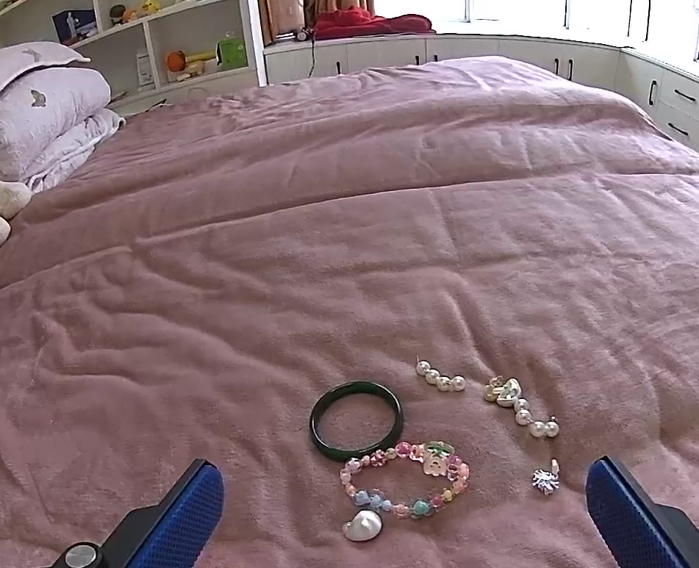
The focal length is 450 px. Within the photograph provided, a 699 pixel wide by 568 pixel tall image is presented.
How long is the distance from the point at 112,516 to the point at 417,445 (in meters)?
0.248

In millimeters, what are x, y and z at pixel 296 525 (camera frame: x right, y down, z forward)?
(-40, 162, 274)

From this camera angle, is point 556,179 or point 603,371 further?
point 556,179

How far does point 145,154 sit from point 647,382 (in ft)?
3.751

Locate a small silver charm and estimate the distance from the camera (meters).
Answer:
[544,480], 0.272 meters

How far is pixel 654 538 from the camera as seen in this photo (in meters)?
0.065

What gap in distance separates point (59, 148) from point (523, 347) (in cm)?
125.5

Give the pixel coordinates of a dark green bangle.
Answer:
[356,419]

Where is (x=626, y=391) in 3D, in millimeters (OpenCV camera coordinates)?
(226, 84, 312)

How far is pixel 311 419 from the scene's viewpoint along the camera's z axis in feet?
1.120

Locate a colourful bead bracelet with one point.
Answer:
[406, 478]

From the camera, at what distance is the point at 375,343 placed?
1.324 feet

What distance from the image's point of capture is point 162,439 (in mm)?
347

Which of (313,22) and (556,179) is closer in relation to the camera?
(556,179)

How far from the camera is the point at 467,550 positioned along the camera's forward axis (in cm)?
23.5

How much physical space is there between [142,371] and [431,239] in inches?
14.04

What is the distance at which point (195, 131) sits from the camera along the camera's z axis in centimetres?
111.8

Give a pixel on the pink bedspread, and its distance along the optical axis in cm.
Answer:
(397,242), 53.4 cm

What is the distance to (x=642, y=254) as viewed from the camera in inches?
18.16

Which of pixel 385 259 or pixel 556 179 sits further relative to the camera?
pixel 556 179

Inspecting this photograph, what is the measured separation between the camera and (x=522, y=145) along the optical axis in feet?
2.319
